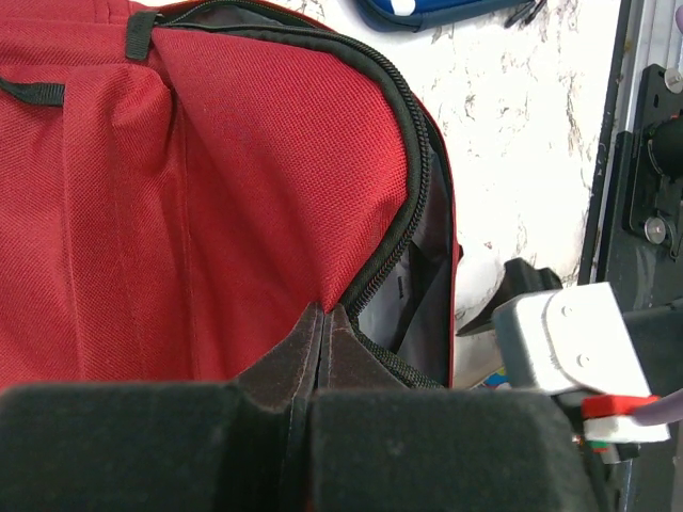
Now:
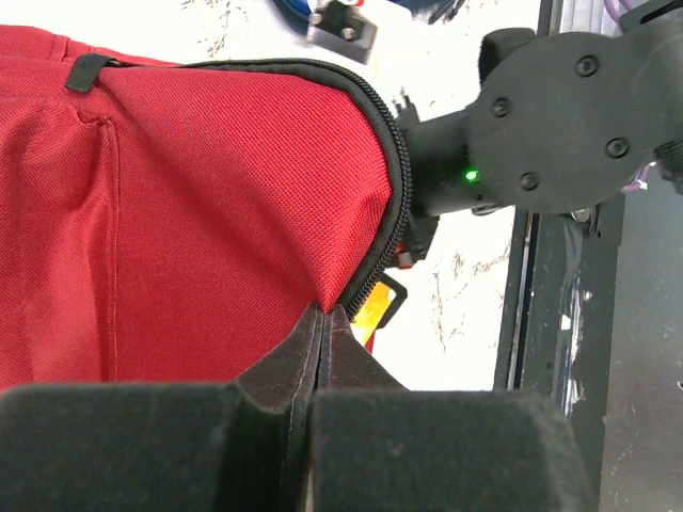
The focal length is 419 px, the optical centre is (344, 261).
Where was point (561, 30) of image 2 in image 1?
[641, 40]
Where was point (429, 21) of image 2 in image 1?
[505, 25]
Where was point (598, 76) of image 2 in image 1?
out of view
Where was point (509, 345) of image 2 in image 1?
hidden
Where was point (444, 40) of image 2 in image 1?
[520, 45]
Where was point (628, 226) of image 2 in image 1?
out of view
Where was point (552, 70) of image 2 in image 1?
out of view
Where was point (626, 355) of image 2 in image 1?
out of view
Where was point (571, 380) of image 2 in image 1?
hidden
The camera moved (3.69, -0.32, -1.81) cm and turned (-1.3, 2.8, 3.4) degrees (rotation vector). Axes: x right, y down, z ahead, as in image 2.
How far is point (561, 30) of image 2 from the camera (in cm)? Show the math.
Match in image 1: (641, 40)
Lens distortion: small
With the camera's turn undone = (641, 40) rotated by (1.3, -2.8, -3.4) degrees = (601, 19)
Disparity in x = 601 − 561 = 40 px
Pixels from centre = 601 − 344 = 257 px
Depth = (focal length × move right − pixels from centre × move ahead) ÷ disparity = (419 × 3.69 − 257 × (-1.81)) ÷ 40 = (1546.11 − (-465.17)) ÷ 40 = 2011.28 ÷ 40 = 50.3 cm
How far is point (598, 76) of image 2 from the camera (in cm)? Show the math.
Match in image 1: out of view, so can't triangulate
Depth by eye ≈ 13.0 cm
